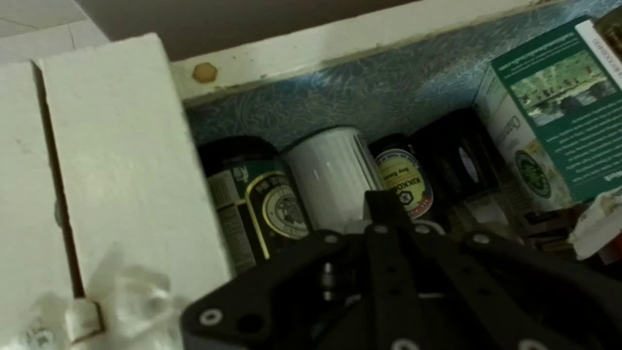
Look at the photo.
How much farther off is the soy sauce bottle seen at x=406, y=182 than the point at x=544, y=141?
(A) 3.9 cm (B) 7.2 cm
B
Tell me whether the point at x=55, y=260 is closer to the camera than the white can seen at x=336, y=175.
(A) No (B) Yes
B
The green tea box seen at x=563, y=111 — depth?
(A) 23.0 cm (B) 55.4 cm (C) 35.7 cm
A
What is the depth value of the point at x=592, y=223?
(A) 27.4 cm (B) 39.4 cm
A
Ranking the point at x=152, y=212 and the point at x=457, y=28 by distance from the camera, which comes out farther?
(A) the point at x=457, y=28 (B) the point at x=152, y=212
A
I need to know which of the point at x=178, y=235 and the point at x=364, y=55 is farther from the camera.
(A) the point at x=178, y=235 (B) the point at x=364, y=55
B
Checking: how far is the point at x=457, y=28 from the point at x=178, y=235?
(A) 17.8 cm (B) 27.2 cm (C) 11.7 cm (D) 41.4 cm
A
What is the distance between the soy sauce bottle seen at x=406, y=182 and the green tea box seen at x=563, y=111, measured point to point?
(A) 5.5 cm (B) 12.0 cm
B
